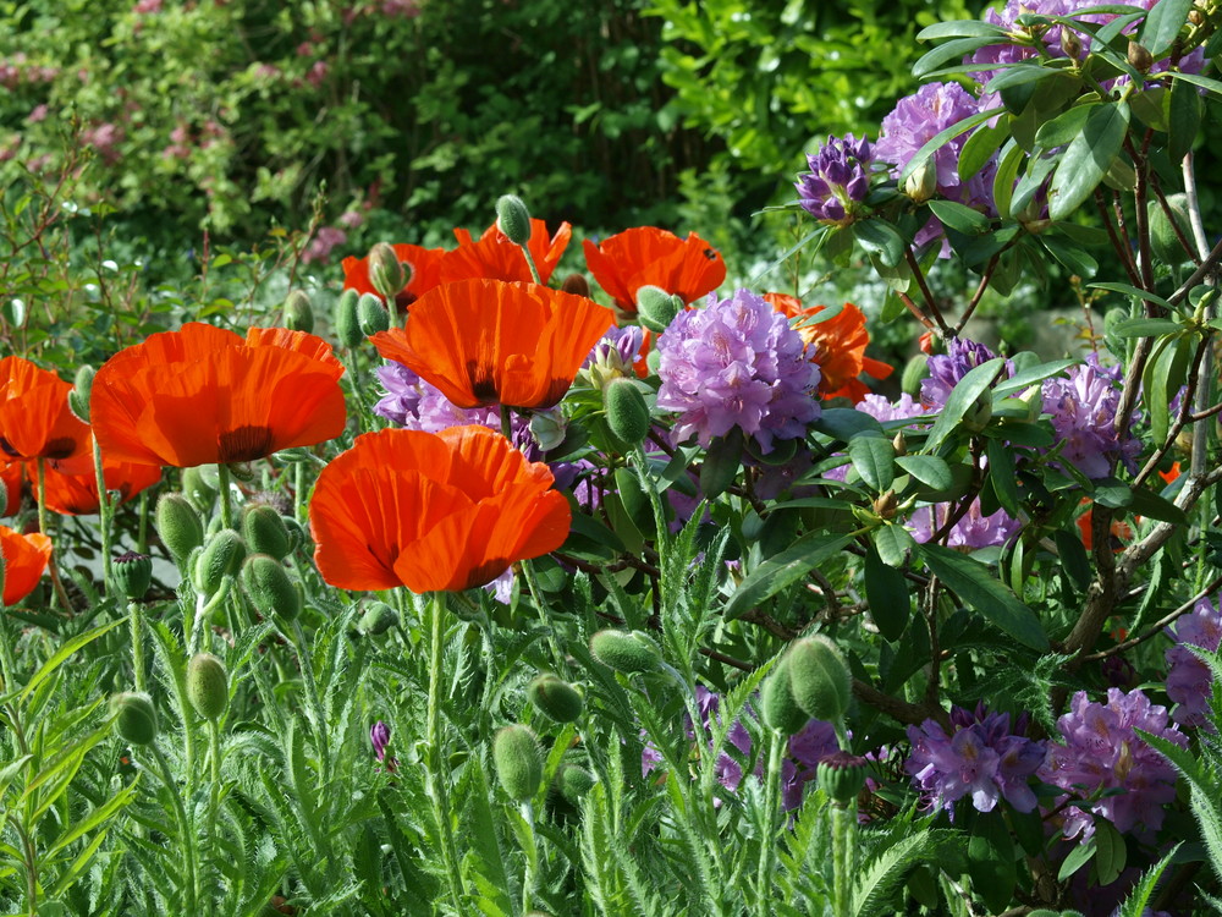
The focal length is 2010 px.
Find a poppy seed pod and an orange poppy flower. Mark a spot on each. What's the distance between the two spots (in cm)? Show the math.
Poppy seed pod: pixel (820, 677), depth ≈ 94.1 cm
Orange poppy flower: pixel (431, 511), depth ≈ 103.9 cm
Gap across the image ≈ 20.5 cm
Depth gap = 103.9 − 94.1 = 9.8 cm
Distance = √(gap across the image² + depth gap²) = √(20.5² + 9.8²) = 22.7 cm
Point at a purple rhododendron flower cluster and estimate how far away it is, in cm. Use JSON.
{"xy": [736, 373], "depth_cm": 121.0}
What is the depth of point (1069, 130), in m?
1.205
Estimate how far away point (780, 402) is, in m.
1.228
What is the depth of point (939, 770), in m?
1.289
